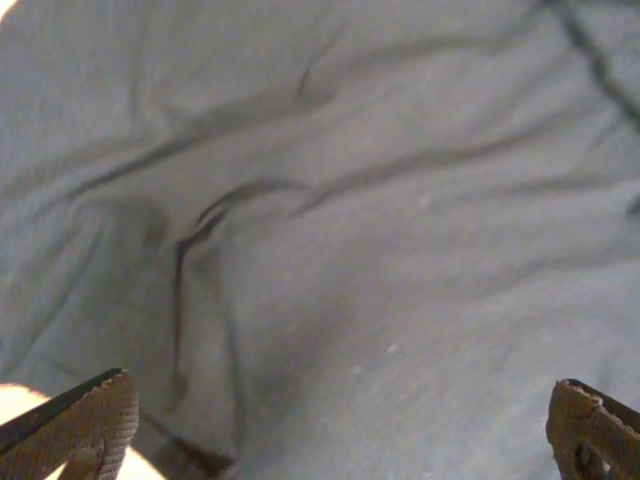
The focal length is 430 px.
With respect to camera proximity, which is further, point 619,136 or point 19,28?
point 619,136

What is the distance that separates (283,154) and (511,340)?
180 millimetres

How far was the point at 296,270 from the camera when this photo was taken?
244 millimetres

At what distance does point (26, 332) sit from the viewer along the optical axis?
23.2cm

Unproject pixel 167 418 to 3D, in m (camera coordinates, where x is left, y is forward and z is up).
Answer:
(0.085, 0.246, -0.100)

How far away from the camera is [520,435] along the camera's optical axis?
0.899ft

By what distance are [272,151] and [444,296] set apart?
131 millimetres

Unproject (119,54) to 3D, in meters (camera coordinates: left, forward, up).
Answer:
(0.100, 0.221, 0.093)

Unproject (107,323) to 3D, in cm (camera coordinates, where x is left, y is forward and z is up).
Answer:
(11.3, 23.6, -4.4)

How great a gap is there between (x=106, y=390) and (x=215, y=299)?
0.513 ft

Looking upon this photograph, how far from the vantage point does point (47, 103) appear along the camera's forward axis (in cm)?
22.0

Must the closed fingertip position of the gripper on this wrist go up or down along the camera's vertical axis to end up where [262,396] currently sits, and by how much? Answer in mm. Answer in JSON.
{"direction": "down", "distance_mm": 56}

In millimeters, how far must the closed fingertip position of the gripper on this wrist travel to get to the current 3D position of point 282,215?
154

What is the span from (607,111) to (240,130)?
0.722 feet

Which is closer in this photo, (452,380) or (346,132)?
(346,132)

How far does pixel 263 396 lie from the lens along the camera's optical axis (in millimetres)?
251

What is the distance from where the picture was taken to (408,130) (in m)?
0.242

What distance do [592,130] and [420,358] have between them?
17.5cm

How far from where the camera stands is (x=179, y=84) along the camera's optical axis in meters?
0.226

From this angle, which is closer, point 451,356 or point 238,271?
point 238,271

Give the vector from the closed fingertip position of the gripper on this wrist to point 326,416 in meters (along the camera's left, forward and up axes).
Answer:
(0.001, 0.162, -0.071)

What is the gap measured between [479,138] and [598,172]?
8.3 centimetres

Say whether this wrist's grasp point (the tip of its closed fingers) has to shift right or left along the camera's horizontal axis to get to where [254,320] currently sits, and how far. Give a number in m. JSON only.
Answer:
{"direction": "left", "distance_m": 0.041}

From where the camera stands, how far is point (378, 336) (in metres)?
0.255

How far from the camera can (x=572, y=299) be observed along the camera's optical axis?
266mm
